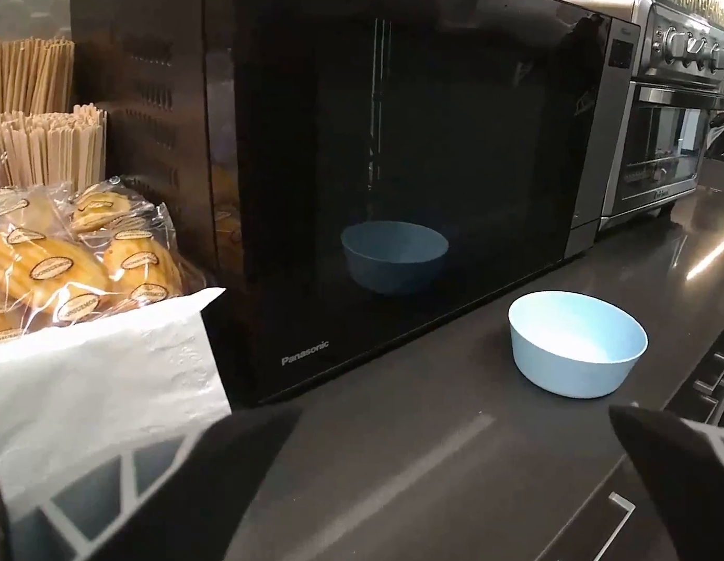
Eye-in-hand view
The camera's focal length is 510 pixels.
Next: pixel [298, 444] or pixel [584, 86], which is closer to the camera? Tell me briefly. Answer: Looks like pixel [298, 444].
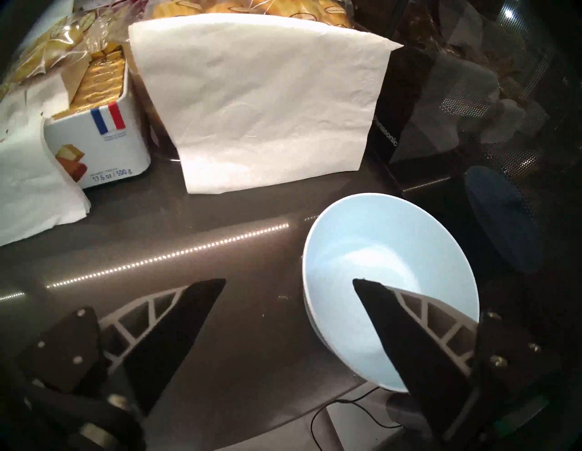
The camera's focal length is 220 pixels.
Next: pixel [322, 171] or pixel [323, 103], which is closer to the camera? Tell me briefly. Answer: Looks like pixel [323, 103].
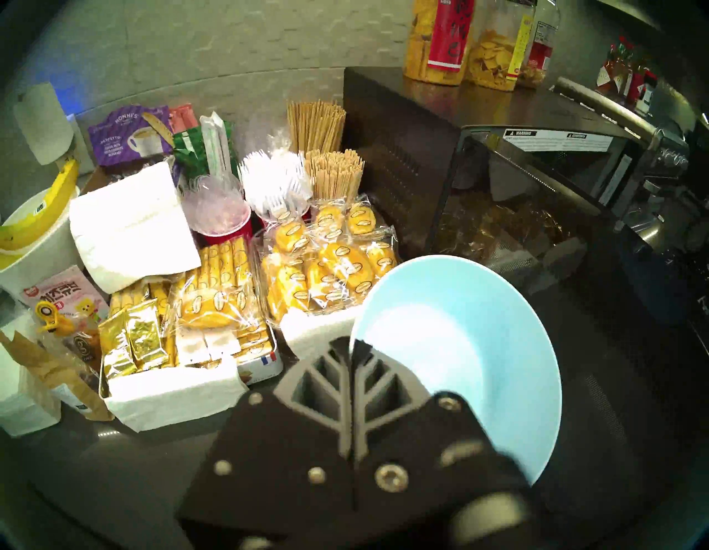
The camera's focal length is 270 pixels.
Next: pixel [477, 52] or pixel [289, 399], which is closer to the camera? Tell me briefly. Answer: Looks like pixel [289, 399].
